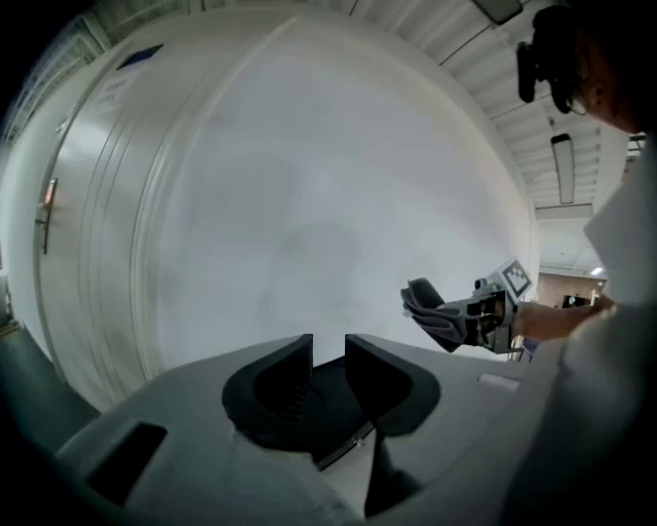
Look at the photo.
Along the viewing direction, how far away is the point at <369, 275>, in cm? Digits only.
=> 42.2
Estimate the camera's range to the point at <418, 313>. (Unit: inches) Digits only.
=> 9.3
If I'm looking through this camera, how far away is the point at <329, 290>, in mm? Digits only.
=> 395
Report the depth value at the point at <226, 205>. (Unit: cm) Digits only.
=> 30.1
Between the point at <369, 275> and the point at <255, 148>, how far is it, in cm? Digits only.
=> 44.1
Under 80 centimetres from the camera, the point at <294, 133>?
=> yes
